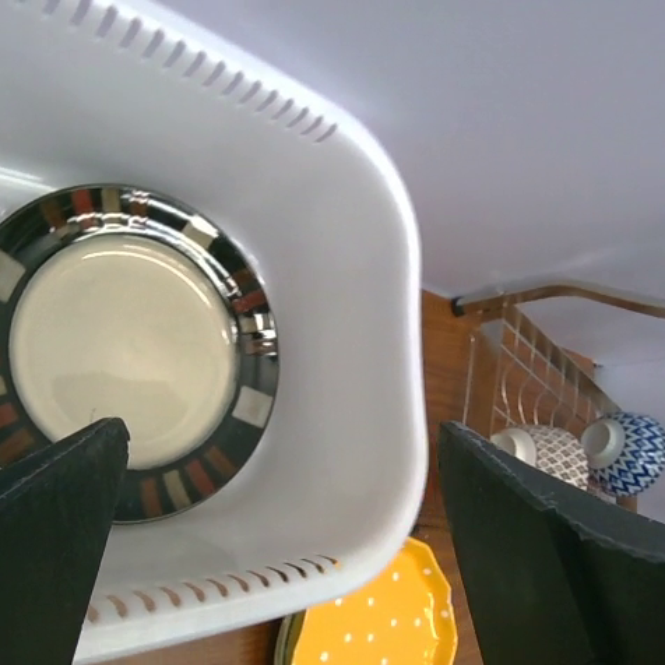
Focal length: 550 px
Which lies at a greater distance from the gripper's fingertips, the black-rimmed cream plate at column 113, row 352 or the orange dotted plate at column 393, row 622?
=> orange dotted plate
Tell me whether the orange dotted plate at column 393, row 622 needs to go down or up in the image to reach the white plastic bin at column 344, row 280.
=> up
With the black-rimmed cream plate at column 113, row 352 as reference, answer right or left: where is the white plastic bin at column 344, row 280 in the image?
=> right
